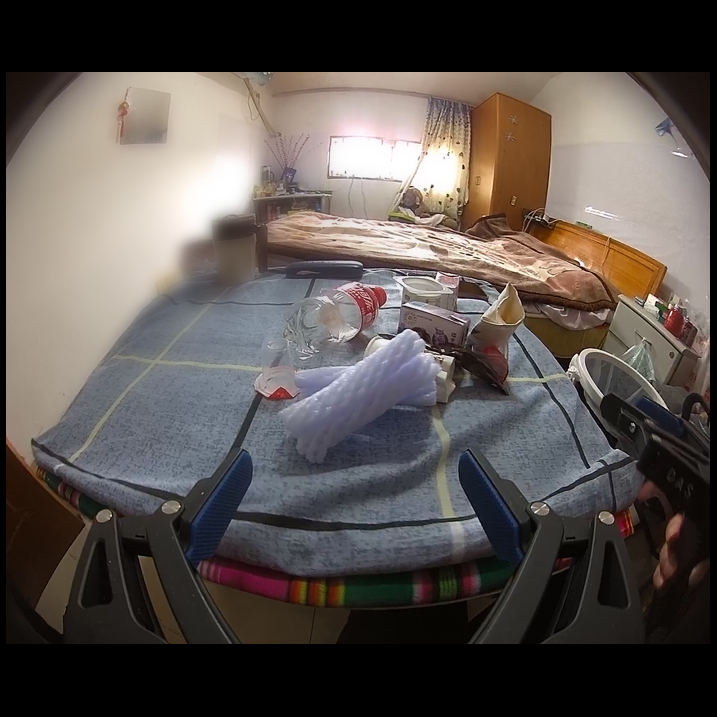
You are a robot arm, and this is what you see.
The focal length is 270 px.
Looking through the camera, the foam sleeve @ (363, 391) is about 17 cm away.
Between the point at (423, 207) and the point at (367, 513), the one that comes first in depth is the point at (367, 513).
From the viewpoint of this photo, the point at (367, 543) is 12 cm away.
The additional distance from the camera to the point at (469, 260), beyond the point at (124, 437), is 84 cm.
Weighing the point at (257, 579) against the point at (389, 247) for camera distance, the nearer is the point at (257, 579).
